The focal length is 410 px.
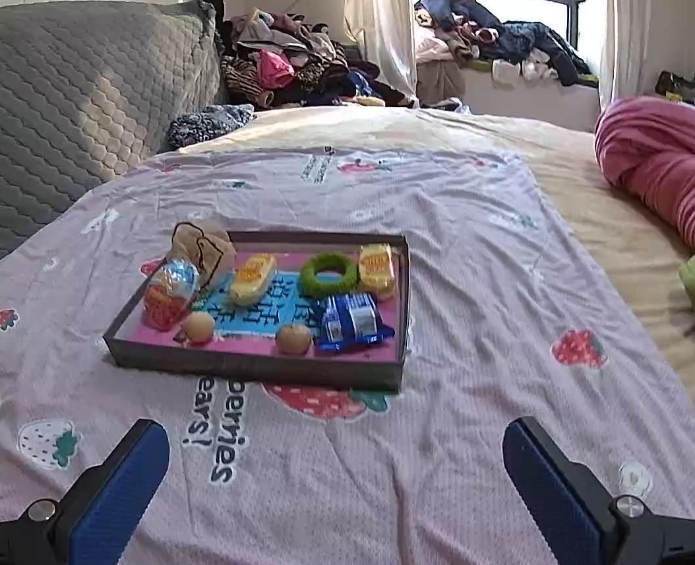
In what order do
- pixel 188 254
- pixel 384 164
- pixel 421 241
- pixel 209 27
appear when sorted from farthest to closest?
pixel 209 27 → pixel 384 164 → pixel 421 241 → pixel 188 254

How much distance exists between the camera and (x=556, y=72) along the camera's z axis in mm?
2286

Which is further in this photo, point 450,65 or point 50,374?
point 450,65

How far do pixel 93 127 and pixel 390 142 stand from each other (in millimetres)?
826

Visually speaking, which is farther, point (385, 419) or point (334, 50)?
point (334, 50)

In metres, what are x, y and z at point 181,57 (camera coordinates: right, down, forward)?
(-0.636, -0.885, 1.303)

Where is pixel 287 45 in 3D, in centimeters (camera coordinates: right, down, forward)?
(-29.2, -118.6, 175.7)

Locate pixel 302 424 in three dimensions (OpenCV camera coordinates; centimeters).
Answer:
(-3.6, 11.2, 30.8)

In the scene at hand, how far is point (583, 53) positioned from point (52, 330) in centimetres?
366.4

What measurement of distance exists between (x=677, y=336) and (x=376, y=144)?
0.870 metres

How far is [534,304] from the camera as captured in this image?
16.65 inches

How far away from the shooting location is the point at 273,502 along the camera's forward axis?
9.47 inches

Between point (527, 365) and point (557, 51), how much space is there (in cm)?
287.3

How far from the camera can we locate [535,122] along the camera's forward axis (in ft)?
4.771

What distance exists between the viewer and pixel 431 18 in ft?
7.768

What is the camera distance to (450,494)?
0.794ft

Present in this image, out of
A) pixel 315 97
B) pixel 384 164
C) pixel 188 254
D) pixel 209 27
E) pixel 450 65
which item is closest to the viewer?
pixel 188 254

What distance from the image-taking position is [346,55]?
2222 millimetres

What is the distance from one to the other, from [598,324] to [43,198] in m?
1.075

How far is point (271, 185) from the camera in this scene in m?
0.741

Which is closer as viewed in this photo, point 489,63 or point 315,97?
point 315,97

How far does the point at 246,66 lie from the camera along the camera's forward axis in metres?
1.693

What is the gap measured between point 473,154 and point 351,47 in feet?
5.892
